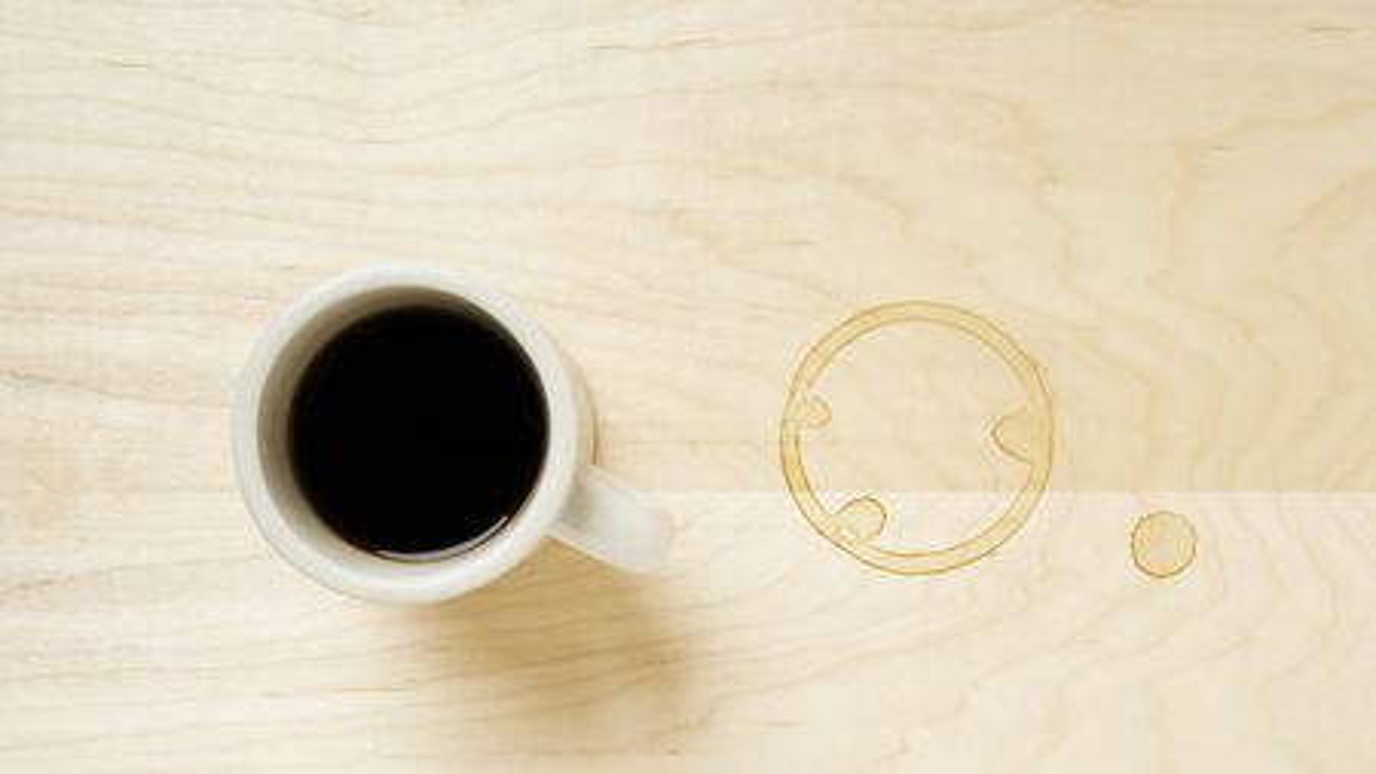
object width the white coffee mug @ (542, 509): 3.4in
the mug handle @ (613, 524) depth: 24.1in
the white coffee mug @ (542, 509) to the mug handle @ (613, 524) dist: 0.8in
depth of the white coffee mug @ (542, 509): 23.9in
